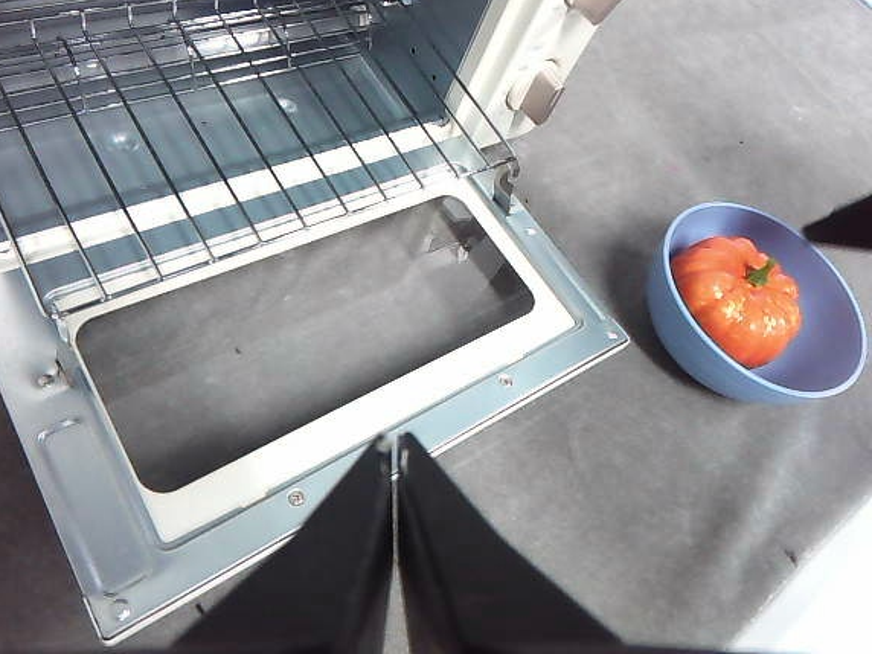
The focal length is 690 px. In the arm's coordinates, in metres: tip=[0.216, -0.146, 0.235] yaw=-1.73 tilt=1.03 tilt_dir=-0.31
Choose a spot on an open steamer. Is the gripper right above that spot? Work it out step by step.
Open steamer: at (279, 214)
Going straight down, the gripper lands at: (283, 649)
Error right in the image: about -0.026 m
Error up in the image: about 0.199 m
Image right, in the arm's axes = (cos(yaw), sin(yaw)) = (cos(-1.73), sin(-1.73)) = (-0.159, -0.987)
Image up, in the arm's axes = (-sin(yaw), cos(yaw)) = (0.987, -0.159)
Move = error right * image right + error up * image up = -0.026 * (-0.159, -0.987) + 0.199 * (0.987, -0.159) = (0.201, -0.006) m
Target = tip + move = (0.216, -0.146) + (0.201, -0.006) = (0.417, -0.152) m
Length of the move = sqrt(0.201^2 + (-0.006)^2) = 0.201 m
Lined up (within 0.02 m)? 0.201 >= 0.02, so no
